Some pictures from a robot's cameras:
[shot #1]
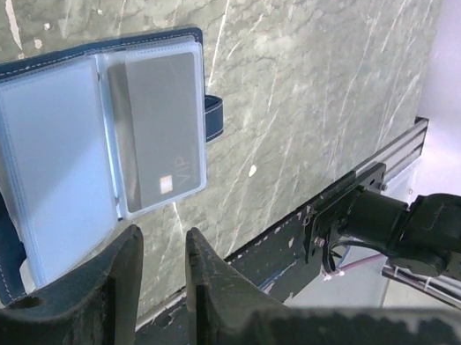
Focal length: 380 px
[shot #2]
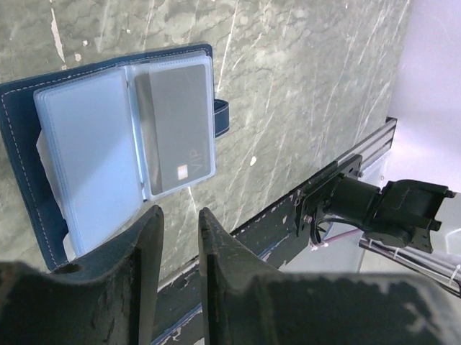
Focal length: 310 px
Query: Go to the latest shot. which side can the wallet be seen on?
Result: Left.
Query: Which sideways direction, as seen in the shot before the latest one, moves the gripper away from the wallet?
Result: Right.
